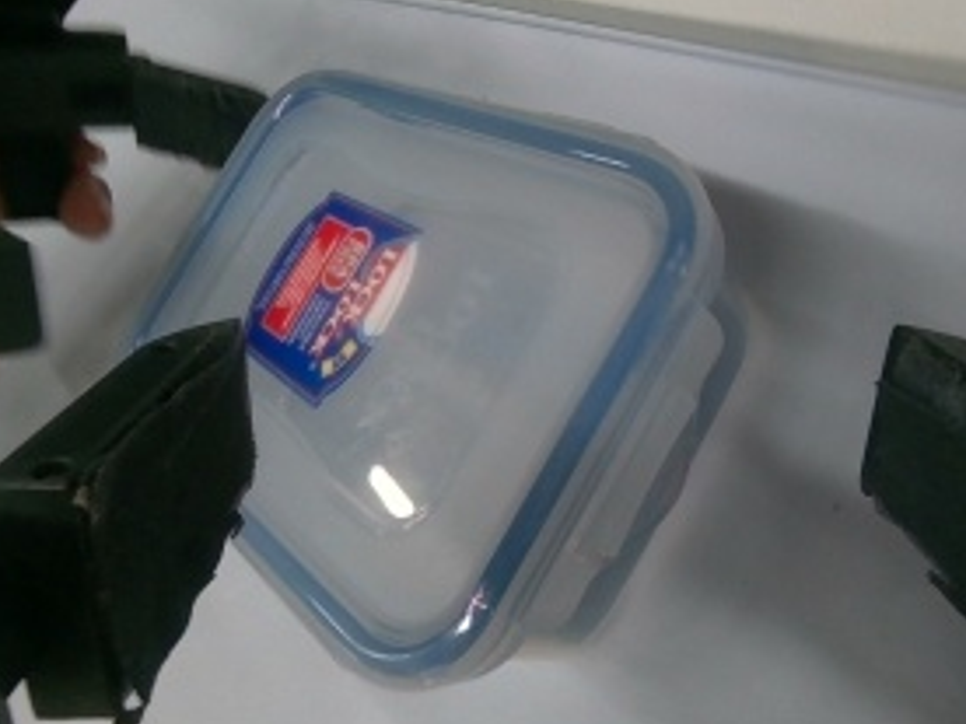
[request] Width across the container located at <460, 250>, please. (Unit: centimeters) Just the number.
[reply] 12.1
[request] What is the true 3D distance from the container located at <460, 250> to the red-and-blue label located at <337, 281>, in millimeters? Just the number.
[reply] 26
